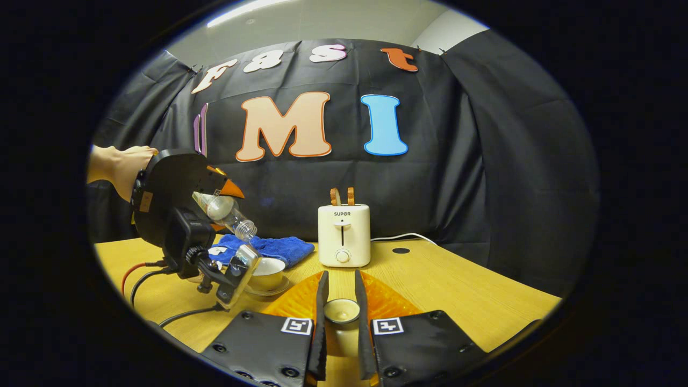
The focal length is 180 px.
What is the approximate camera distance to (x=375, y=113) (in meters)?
0.595

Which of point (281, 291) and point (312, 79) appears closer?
point (281, 291)

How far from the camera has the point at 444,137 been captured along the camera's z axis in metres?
0.577

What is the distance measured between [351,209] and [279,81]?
725 mm

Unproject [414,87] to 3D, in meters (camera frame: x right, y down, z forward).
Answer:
(0.327, -0.587, 0.598)

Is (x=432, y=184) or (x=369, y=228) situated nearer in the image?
(x=369, y=228)

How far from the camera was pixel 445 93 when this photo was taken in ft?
1.846

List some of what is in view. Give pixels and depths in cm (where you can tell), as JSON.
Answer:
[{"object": "white toaster", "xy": [344, 235], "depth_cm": 38.1}, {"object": "cream teacup lid", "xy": [342, 310], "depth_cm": 9.4}, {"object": "tilted bottle", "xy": [230, 215]}, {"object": "open teacup", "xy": [267, 273], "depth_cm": 23.3}, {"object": "wooden table", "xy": [457, 290], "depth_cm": 21.9}]

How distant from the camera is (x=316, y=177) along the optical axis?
1.987 ft

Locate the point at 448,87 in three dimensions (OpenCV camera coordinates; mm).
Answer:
(505, -607, 555)

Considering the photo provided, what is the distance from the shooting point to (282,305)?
0.080m

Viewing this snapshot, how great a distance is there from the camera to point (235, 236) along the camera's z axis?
0.541 meters

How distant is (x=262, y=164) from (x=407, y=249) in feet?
2.019

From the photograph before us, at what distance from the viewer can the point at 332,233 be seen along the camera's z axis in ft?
1.267

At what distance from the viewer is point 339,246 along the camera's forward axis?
382 mm

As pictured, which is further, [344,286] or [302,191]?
[302,191]

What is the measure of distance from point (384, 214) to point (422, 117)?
0.483 m

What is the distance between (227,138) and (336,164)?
0.490 metres
